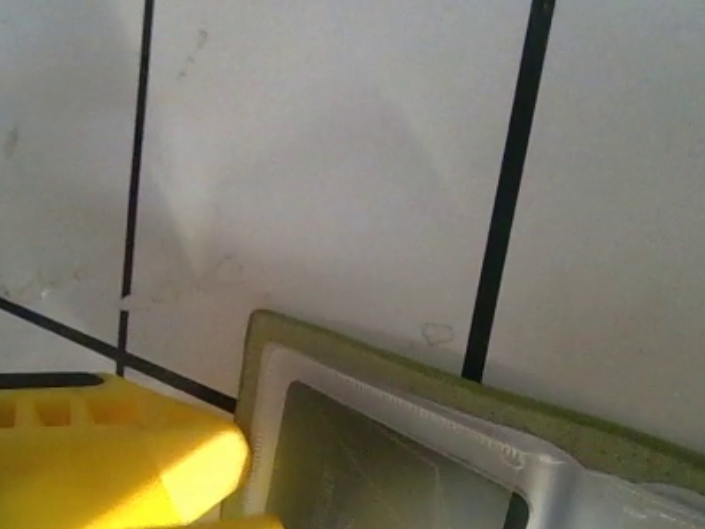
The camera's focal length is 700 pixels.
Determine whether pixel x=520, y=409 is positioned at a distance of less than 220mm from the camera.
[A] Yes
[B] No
A
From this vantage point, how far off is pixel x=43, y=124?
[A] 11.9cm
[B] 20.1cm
B
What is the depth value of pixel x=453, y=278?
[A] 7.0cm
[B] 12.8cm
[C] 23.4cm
B
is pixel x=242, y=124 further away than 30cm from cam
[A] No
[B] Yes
A
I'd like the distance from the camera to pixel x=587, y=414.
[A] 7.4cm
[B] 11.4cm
B
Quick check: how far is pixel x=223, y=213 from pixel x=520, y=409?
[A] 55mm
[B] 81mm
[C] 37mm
B
